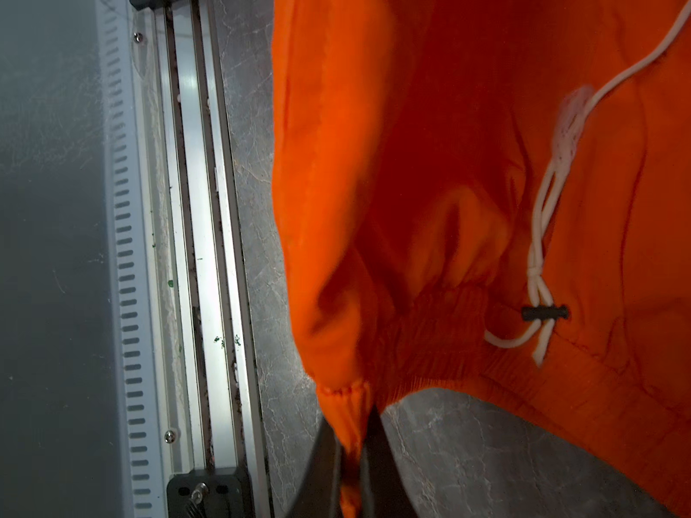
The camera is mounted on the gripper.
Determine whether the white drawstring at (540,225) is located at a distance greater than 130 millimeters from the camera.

yes

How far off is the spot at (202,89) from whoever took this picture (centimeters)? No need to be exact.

28 centimeters

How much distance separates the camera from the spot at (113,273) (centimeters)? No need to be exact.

28 centimeters

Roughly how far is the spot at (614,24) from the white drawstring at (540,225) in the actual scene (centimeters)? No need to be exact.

14 centimeters

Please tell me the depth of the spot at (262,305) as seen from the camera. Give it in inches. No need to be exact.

10 inches

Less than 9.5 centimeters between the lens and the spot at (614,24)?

no

